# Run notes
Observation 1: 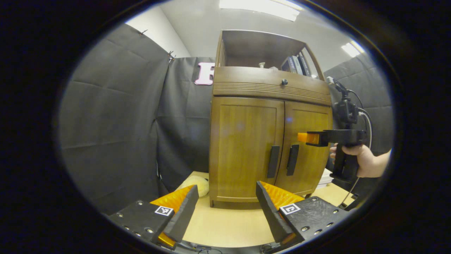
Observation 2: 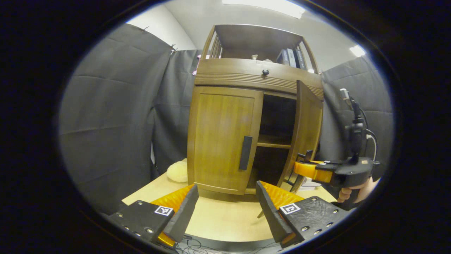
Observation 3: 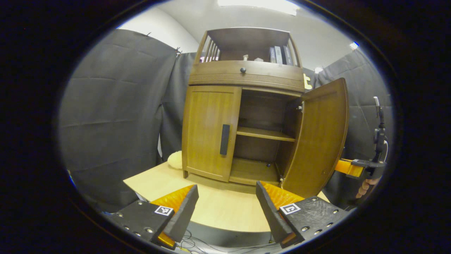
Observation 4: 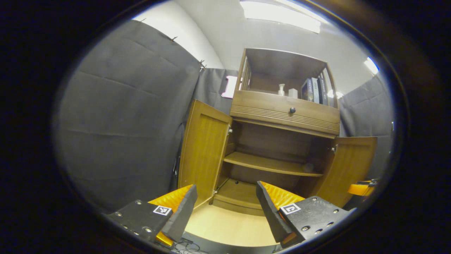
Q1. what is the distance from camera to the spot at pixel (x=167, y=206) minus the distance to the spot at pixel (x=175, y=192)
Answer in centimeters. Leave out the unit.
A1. -3.1

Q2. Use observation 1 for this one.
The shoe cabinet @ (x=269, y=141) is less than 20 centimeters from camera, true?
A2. no

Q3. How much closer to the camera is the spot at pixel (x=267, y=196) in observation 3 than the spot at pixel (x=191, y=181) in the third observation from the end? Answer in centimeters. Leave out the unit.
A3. 26.2

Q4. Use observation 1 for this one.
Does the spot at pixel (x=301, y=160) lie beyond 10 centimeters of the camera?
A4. yes

